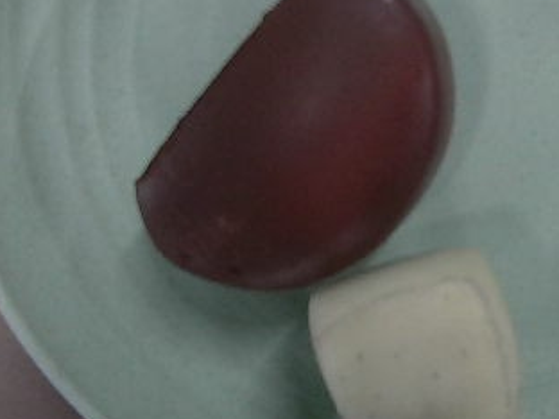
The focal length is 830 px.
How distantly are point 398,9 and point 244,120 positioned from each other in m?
0.03

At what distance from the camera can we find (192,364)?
188 millimetres

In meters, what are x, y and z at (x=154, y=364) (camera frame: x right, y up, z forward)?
(-0.027, -0.034, 0.185)

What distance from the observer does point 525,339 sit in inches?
7.13

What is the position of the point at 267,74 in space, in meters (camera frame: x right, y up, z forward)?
(-0.002, 0.021, 0.132)

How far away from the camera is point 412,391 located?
0.474ft

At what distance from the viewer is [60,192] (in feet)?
0.58

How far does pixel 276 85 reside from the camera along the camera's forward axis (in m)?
0.13

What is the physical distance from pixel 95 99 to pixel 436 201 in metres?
0.07

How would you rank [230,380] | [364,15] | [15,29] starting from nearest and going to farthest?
[364,15] < [15,29] < [230,380]

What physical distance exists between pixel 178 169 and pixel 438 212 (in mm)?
61

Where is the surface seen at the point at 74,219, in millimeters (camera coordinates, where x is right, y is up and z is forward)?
(-42, -2, 179)

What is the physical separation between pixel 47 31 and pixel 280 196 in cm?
6.4

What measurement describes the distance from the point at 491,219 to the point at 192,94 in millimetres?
68

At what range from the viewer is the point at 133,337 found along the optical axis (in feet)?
0.60

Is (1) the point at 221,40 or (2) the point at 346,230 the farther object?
(1) the point at 221,40

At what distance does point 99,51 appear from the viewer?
0.563ft

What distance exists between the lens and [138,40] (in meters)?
0.17

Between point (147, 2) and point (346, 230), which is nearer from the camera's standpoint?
point (346, 230)

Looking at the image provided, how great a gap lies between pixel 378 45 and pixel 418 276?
0.153ft

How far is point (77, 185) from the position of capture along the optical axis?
7.03 inches

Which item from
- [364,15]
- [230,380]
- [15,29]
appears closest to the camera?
[364,15]

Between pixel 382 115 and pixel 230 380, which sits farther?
pixel 230 380
